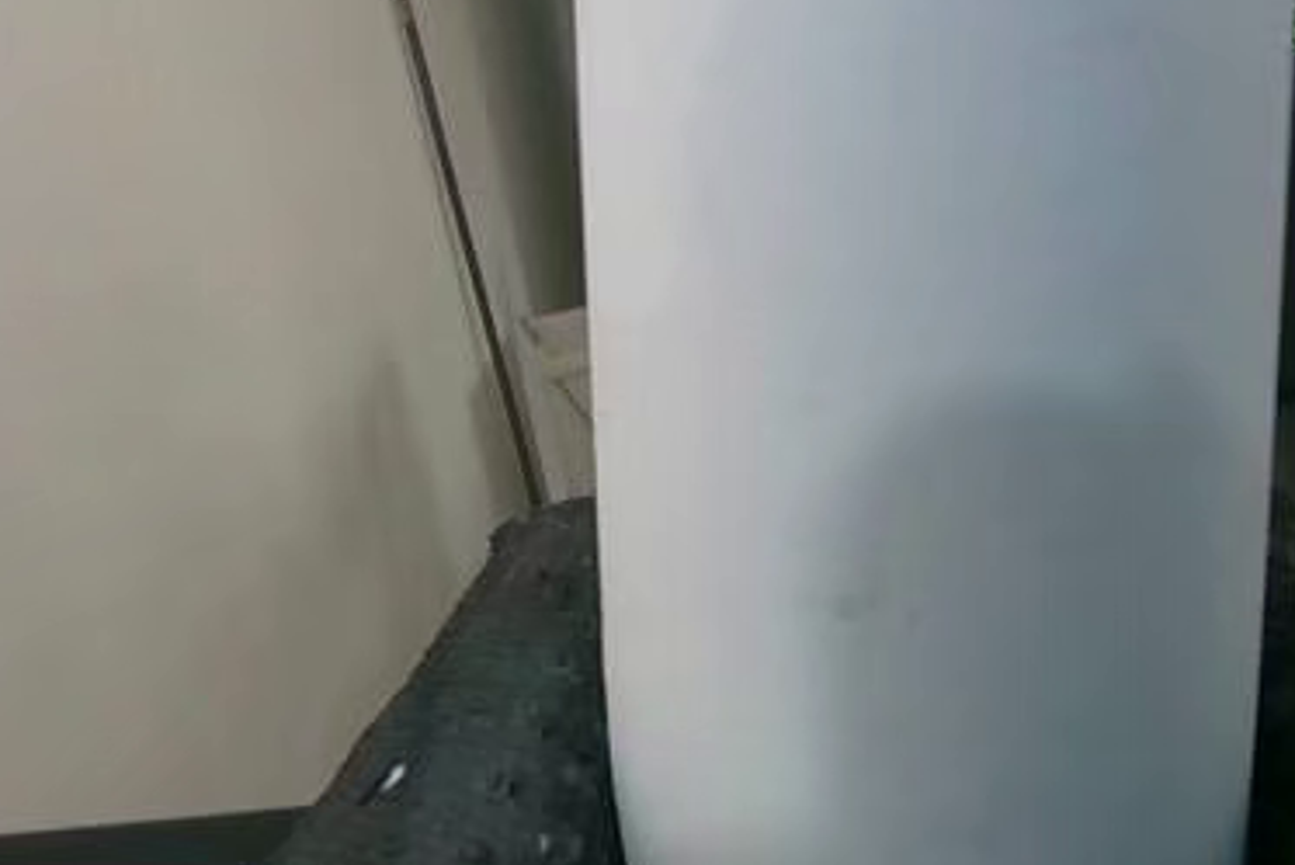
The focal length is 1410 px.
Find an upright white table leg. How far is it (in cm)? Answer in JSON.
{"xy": [918, 279], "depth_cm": 5.5}
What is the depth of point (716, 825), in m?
0.060
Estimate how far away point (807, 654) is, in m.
0.058
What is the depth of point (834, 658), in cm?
5.7
